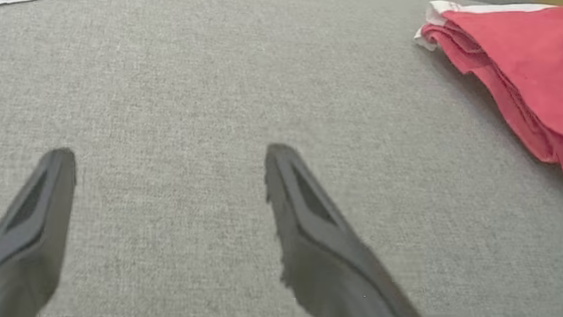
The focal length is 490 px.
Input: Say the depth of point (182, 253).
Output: roughly 19.7 cm
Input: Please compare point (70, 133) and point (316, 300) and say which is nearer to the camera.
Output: point (316, 300)
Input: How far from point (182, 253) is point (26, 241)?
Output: roughly 12.7 cm
